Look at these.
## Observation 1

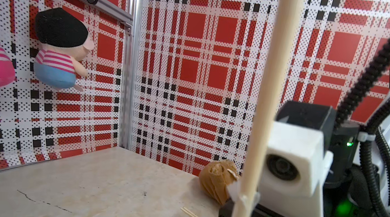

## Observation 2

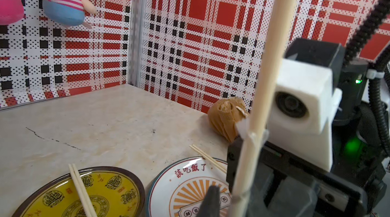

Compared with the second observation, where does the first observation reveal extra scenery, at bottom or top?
top
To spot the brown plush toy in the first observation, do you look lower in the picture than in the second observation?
yes
